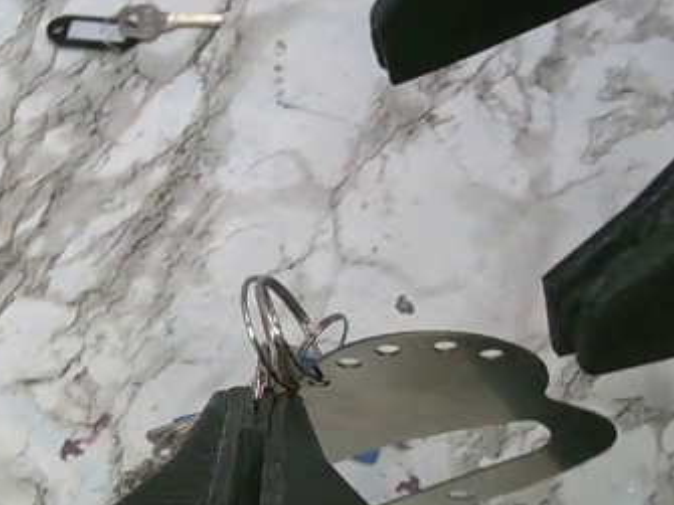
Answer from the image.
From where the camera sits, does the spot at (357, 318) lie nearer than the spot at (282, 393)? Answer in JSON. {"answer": false}
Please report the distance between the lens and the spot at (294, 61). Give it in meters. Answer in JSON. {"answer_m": 0.411}
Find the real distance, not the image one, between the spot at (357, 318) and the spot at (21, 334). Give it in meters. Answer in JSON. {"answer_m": 0.144}
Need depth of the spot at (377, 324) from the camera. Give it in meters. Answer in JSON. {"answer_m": 0.342}
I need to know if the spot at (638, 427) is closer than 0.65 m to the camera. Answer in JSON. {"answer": true}
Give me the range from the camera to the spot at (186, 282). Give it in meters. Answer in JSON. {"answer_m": 0.345}
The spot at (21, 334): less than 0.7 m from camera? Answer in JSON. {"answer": true}
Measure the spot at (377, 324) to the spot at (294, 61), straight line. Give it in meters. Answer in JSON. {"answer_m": 0.151}
